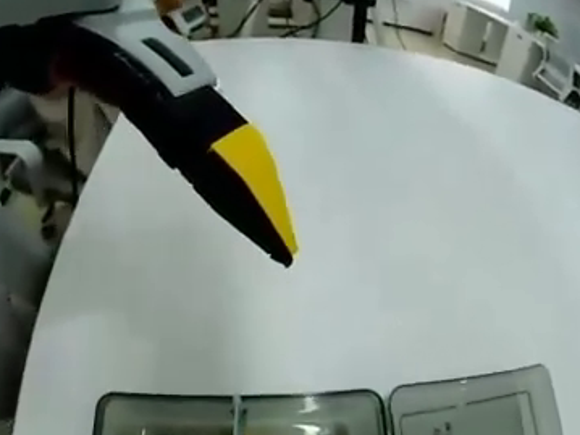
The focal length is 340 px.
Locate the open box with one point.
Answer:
(348, 421)

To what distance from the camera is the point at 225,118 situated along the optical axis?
11.5 centimetres

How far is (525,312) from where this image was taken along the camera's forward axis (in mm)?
206

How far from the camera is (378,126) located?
1.172 ft

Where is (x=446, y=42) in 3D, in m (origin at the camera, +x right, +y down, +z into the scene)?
(2.112, -2.394, 3.779)

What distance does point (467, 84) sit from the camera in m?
0.536

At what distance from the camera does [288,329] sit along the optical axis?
0.185m

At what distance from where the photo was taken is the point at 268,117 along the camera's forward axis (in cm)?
35.2

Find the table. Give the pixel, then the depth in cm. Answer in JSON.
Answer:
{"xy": [445, 188], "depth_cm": 29.3}

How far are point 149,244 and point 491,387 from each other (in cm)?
22.9

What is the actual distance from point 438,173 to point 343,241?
143 millimetres

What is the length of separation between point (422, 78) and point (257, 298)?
483mm

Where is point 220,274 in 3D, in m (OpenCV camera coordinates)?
(-0.043, 0.035, 0.208)

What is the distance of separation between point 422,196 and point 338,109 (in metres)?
0.153

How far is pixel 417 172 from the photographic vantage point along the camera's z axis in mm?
305

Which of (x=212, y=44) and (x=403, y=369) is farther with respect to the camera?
(x=212, y=44)

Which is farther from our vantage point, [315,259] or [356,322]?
[315,259]

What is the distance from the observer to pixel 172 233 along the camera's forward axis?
23.0 centimetres

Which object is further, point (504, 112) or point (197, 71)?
point (504, 112)
